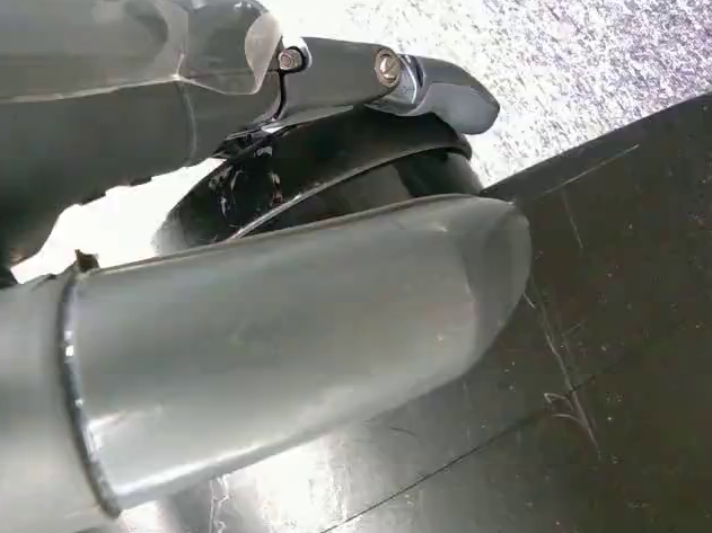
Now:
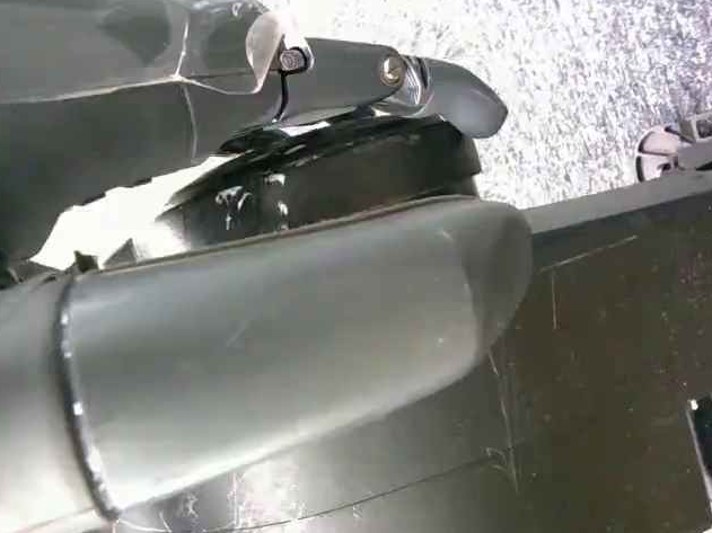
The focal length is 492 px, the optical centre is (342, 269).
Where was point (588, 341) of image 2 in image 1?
[623, 258]
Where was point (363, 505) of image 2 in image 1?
[418, 488]
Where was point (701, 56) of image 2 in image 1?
[667, 86]
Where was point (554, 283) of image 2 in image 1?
[567, 203]
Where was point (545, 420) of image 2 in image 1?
[602, 353]
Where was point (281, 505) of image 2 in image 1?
[322, 508]
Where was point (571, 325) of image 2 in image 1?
[598, 243]
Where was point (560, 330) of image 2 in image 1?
[588, 250]
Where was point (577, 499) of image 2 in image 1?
[670, 445]
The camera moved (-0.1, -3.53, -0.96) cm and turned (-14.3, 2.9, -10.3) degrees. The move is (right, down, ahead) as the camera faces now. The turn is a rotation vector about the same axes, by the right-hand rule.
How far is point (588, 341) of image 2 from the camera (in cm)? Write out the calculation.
In image 1: (623, 258)
Lens distortion: small
With the camera's turn undone = (623, 258) rotated by (14.3, -2.9, 10.3) degrees = (606, 184)
Parallax in y = 184 - 341 = -157 px
Pixels from centre = 184 - 269 = -85 px
Depth = (focal length * move down - pixels from centre * move ahead) / parallax = (492 * (-3.53) - (-85) * (-0.96)) / (-157) = (-1736.76 - 81.6) / (-157) = -1818.36 / (-157) = 11.6 cm
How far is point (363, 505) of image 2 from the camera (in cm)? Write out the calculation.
In image 1: (418, 488)
Lens distortion: small
With the camera's turn undone = (418, 488) rotated by (14.3, -2.9, 10.3) degrees = (361, 360)
Parallax in y = 360 - 505 = -145 px
Pixels from centre = 360 - 269 = 91 px
Depth = (focal length * move down - pixels from centre * move ahead) / parallax = (492 * (-3.53) - 91 * (-0.96)) / (-145) = (-1736.76 - (-87.36)) / (-145) = -1649.4 / (-145) = 11.4 cm
